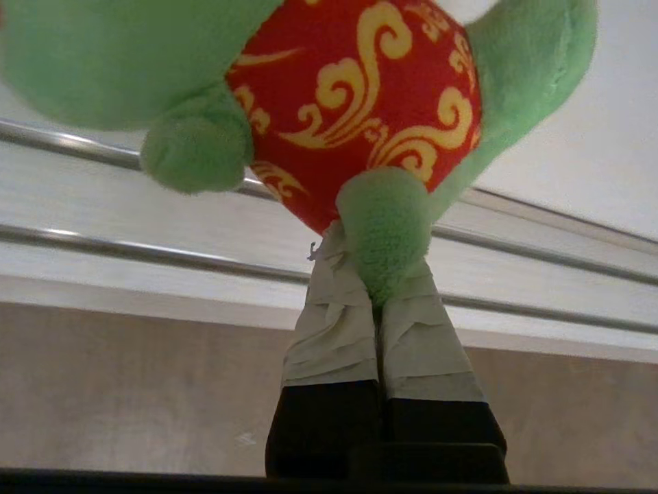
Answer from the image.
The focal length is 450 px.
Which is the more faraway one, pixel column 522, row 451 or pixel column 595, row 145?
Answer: Pixel column 522, row 451.
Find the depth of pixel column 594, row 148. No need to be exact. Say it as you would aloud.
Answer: Three hundred forty-eight millimetres.
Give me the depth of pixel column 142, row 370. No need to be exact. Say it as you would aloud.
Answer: Three hundred seven millimetres.
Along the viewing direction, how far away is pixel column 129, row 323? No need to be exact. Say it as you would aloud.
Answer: Two hundred ninety-eight millimetres.
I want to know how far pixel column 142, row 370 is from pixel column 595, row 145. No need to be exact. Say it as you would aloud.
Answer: Three hundred seventy-nine millimetres.
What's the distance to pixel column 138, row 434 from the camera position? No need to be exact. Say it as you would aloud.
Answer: Three hundred fourteen millimetres.
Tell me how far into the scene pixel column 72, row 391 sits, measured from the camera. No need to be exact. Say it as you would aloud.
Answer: Two hundred ninety millimetres.
